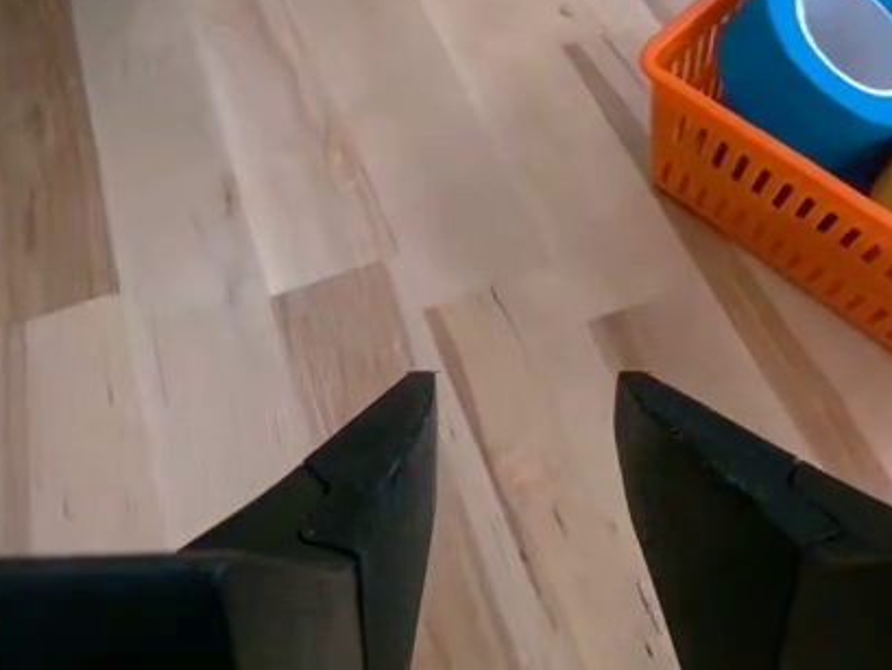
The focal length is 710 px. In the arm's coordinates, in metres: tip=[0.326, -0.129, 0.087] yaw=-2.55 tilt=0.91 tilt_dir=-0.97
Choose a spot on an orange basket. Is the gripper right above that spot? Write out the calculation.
Orange basket: at (805, 278)
Spot straight below the gripper: (512, 535)
Gap right in the picture: about 0.095 m
Gap up in the picture: about 0.076 m
Picture right, in the arm's axes = (cos(yaw), sin(yaw)) = (cos(-2.55), sin(-2.55)) = (-0.830, -0.558)
Picture up, in the arm's axes = (-sin(yaw), cos(yaw)) = (0.558, -0.830)
Move = gap right * picture right + gap up * picture up = 0.095 * (-0.830, -0.558) + 0.076 * (0.558, -0.830) = (-0.036, -0.116) m
Target = tip + move = (0.326, -0.129) + (-0.036, -0.116) = (0.290, -0.245) m
Length of the move = sqrt((-0.036)^2 + (-0.116)^2) = 0.121 m
Lined up (within 0.02 m)? 0.121 >= 0.02, so no
